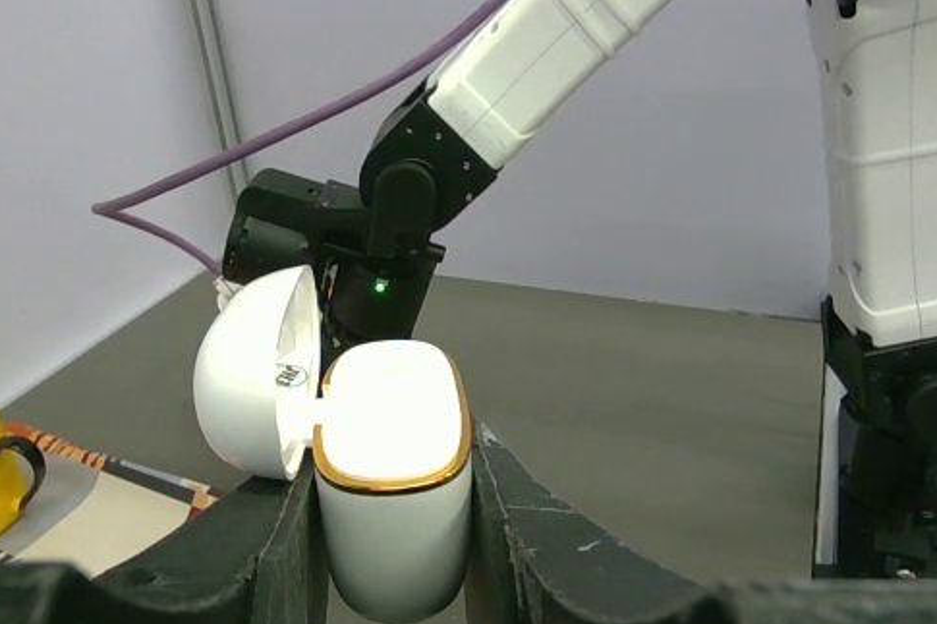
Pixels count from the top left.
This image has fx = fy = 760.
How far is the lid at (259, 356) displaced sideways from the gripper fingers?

Should be 2.0 centimeters left.

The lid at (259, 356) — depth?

Roughly 10.9 centimeters.

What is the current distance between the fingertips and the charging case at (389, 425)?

The charging case at (389, 425) is 3.5 centimeters away.

